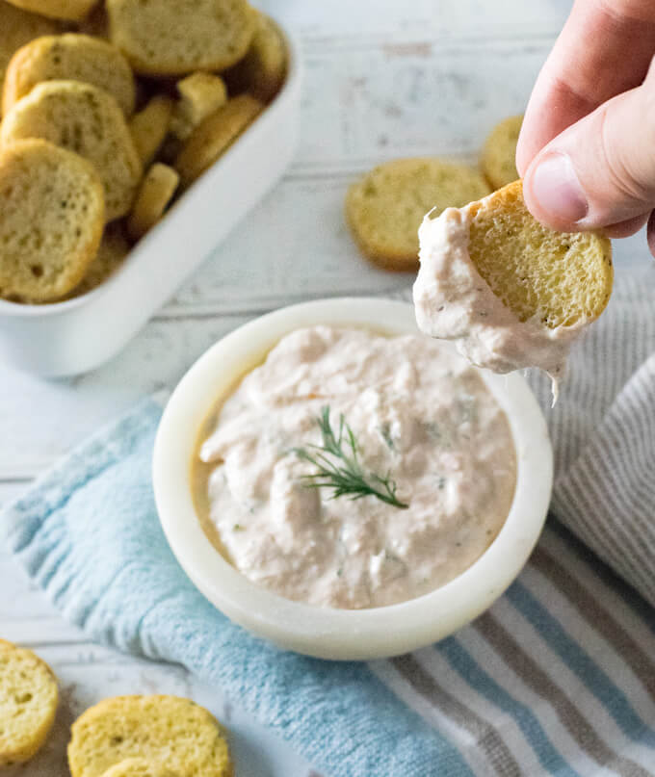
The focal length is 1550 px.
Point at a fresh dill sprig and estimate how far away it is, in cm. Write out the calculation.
Pixel: (344, 466)
Edges: (316, 422), (406, 508)
Apparent size = sqrt((406 - 316)^2 + (508 - 422)^2) = 124 px
Real size: about 3.6 cm
Distance from the camera = focal length * real size / apparent size = 1550 * 3.6 / 124 = 45.0 cm
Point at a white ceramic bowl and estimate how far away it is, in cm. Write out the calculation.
Pixel: (306, 616)
Edges: (159, 428), (517, 573)
Apparent size = sqrt((517 - 159)^2 + (573 - 428)^2) = 386 px
Real size: about 11.1 cm
Distance from the camera = focal length * real size / apparent size = 1550 * 11.1 / 386 = 44.6 cm
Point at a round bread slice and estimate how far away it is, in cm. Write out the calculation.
Pixel: (538, 262)
Edges: (467, 210), (604, 308)
Apparent size = sqrt((604 - 467)^2 + (308 - 210)^2) = 168 px
Real size: about 4.2 cm
Distance from the camera = focal length * real size / apparent size = 1550 * 4.2 / 168 = 38.8 cm
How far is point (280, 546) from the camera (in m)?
0.439
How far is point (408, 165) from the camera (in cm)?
58.2
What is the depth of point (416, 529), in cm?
43.8
